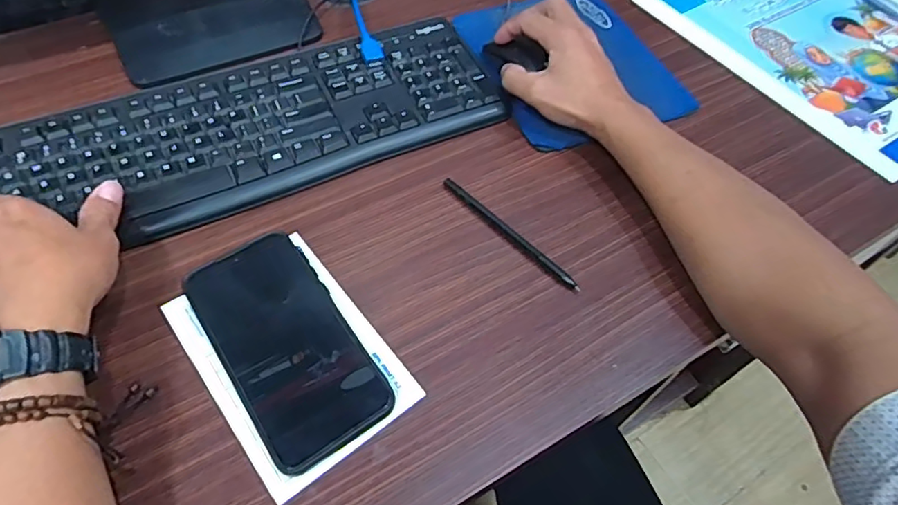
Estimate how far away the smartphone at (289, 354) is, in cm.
36.3
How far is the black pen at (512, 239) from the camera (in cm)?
42.4
